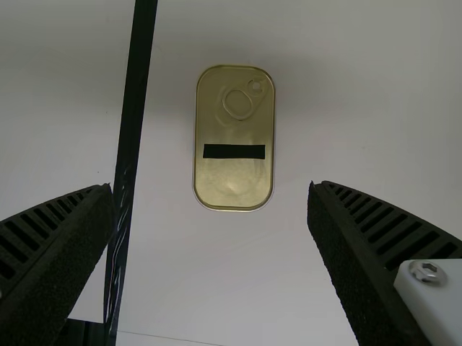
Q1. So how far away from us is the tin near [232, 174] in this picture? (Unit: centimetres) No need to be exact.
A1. roughly 20 cm

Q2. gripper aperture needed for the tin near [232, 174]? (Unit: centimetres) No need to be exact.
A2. roughly 6 cm

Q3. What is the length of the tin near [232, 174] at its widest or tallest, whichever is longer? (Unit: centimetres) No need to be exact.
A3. roughly 10 cm

